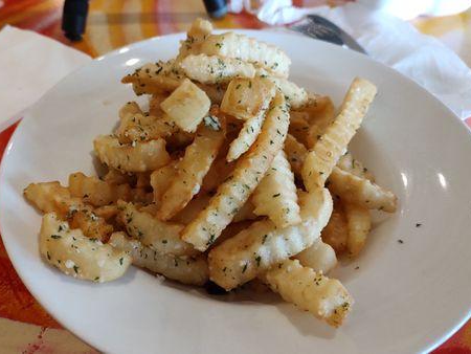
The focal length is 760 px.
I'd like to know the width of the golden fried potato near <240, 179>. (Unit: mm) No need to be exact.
11
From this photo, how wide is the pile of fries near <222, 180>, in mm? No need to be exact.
158
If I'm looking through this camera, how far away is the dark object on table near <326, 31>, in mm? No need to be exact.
544
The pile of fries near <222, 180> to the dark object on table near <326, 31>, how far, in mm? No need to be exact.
223
